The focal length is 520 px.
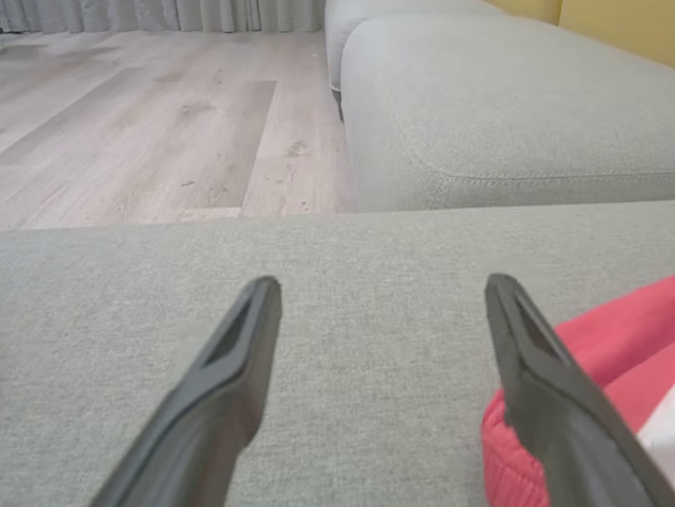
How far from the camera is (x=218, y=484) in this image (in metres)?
0.07

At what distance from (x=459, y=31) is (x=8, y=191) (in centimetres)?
109.9

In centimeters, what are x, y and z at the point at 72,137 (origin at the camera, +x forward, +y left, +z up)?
(162.4, 79.4, 34.9)

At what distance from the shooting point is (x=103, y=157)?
4.854 ft

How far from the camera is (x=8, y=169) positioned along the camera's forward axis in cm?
142.1

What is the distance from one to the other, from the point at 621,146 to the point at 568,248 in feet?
1.02

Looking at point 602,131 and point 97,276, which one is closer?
point 97,276

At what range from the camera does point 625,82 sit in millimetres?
699

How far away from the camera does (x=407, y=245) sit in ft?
1.02

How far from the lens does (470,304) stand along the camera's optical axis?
248mm

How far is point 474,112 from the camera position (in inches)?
23.72

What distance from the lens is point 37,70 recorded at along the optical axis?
95.10 inches

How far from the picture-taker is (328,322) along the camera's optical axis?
243mm

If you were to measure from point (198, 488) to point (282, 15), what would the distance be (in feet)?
11.72

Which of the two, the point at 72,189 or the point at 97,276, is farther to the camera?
the point at 72,189

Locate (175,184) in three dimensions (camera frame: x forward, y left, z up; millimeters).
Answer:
(1304, 390, 168)

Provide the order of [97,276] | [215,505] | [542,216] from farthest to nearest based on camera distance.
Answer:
[542,216], [97,276], [215,505]

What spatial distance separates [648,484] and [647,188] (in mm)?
539

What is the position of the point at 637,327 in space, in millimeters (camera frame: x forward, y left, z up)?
(173, -104, -26)

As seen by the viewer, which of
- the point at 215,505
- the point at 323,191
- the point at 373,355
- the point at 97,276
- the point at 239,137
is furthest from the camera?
the point at 239,137

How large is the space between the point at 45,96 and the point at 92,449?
2.20m

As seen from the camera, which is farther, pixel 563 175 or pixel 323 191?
pixel 323 191

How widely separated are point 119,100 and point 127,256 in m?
1.88
